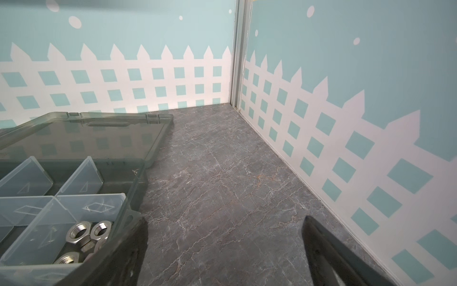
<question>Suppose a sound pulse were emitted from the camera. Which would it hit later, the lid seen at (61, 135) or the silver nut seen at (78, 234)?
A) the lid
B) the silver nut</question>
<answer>A)</answer>
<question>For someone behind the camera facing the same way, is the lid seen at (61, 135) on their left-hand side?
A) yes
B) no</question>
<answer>A)</answer>
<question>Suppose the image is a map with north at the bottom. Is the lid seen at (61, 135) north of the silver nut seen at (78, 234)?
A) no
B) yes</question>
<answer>A)</answer>
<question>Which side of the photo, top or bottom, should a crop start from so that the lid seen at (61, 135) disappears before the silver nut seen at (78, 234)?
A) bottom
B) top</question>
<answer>B)</answer>
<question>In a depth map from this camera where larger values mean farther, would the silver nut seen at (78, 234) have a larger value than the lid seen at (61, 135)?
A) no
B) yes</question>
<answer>A)</answer>
